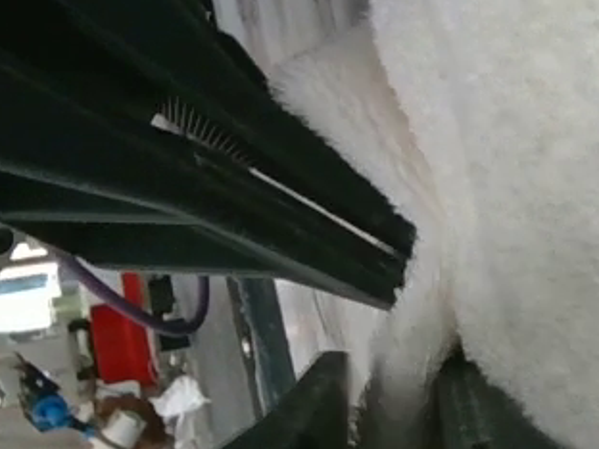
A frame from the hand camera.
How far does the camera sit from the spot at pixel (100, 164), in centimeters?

Roughly 13.1 cm.

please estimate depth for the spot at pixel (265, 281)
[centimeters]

The depth is 37.5 cm.

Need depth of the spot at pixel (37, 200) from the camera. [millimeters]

The depth is 162 mm.

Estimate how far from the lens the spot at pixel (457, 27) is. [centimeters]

Around 11.6 cm.

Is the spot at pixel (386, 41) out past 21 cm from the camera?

no

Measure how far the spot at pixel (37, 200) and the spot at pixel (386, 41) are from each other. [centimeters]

7.2 cm

